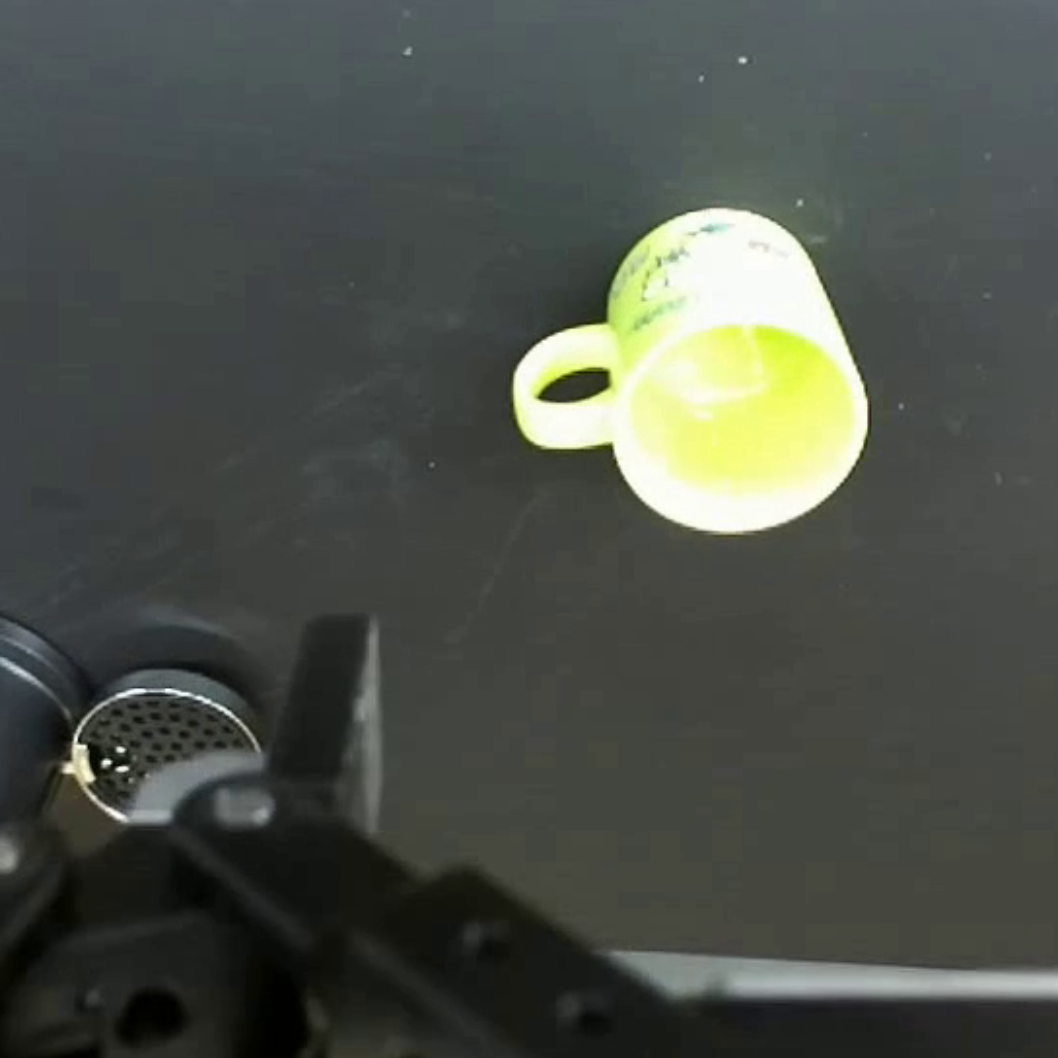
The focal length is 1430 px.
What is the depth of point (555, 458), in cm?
61.2
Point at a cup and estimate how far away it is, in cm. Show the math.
Position in the image: (722, 413)
Edges: (624, 477), (820, 282)
Size in the image = sqrt((820 - 624)**2 + (477 - 282)**2) = 276 px
Actual size ~ 9.9 cm
Depth = focal length * actual size / size in the image = 1430 * 9.9 / 276 = 51.3 cm
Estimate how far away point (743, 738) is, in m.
0.698
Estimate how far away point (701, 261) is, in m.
0.507
